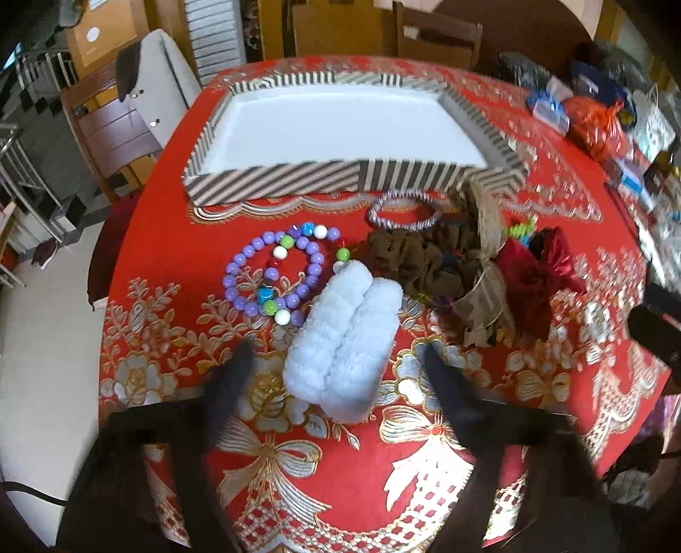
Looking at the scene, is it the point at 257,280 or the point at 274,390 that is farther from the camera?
the point at 257,280

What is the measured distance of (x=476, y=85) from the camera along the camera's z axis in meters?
0.434

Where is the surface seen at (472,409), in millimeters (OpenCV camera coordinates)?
(41, 40, 65)

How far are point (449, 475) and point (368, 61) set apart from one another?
26.82 inches

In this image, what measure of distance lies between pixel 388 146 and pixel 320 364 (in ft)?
0.773

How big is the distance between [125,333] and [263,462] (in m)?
0.143

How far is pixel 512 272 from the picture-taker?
0.159m

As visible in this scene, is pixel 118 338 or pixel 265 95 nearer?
pixel 118 338

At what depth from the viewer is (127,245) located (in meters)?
0.192

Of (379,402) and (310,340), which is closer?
(310,340)

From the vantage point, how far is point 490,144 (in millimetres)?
251

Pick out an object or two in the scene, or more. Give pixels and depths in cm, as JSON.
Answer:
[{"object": "striped tray", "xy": [277, 181], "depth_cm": 19.6}]

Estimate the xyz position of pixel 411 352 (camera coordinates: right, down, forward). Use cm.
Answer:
(4.7, 4.7, 15.9)

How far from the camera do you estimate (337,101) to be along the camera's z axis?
302 mm

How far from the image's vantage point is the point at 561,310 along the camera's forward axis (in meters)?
0.174

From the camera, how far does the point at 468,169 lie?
0.642 ft

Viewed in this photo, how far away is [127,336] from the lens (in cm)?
15.2

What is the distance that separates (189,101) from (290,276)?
78.1cm
